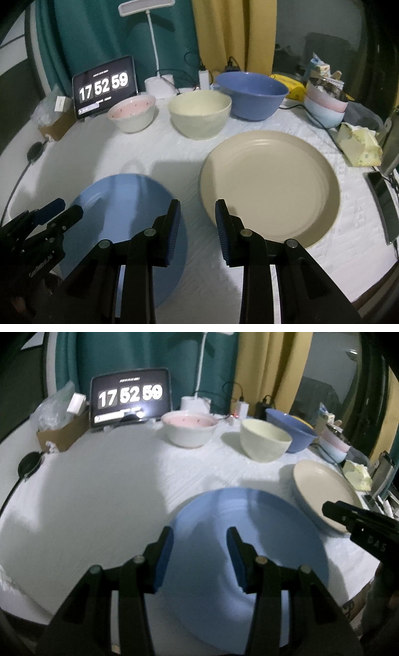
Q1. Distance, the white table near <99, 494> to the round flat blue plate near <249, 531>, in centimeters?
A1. 21.6

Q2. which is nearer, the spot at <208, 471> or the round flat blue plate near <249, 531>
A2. round flat blue plate near <249, 531>

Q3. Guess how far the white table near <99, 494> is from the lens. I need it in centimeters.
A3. 19.6

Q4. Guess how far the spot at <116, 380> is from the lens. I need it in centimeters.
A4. 31.0

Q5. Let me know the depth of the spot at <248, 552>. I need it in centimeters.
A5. 8.4

